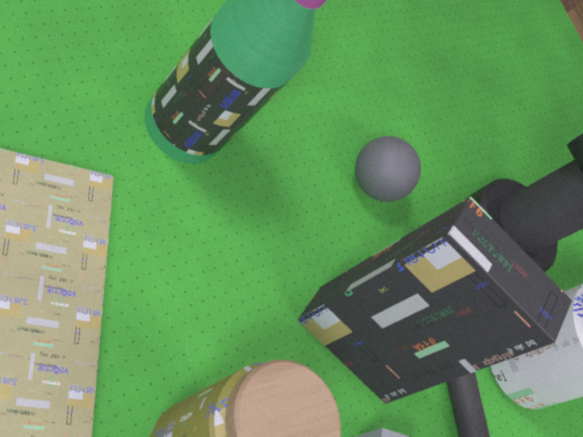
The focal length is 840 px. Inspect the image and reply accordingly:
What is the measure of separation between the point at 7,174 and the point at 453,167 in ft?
1.405

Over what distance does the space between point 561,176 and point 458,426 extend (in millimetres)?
227

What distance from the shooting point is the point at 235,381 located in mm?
476

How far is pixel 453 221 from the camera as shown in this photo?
0.521 metres

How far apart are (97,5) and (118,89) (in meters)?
0.075

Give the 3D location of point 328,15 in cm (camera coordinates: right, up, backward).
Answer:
(3.5, 19.4, -80.3)

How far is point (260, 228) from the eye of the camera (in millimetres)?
662

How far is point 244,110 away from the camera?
0.587 metres

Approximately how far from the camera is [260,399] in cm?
46.0

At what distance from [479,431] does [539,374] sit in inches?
2.82

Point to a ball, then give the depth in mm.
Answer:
(387, 168), 693 mm

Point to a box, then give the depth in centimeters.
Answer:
[437,306], 55.4 centimeters

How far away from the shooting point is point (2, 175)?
1.824 feet

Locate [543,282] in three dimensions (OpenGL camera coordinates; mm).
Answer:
(161, -41, -536)

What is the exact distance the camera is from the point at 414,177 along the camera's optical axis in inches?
27.72

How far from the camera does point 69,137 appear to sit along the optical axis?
0.605 metres
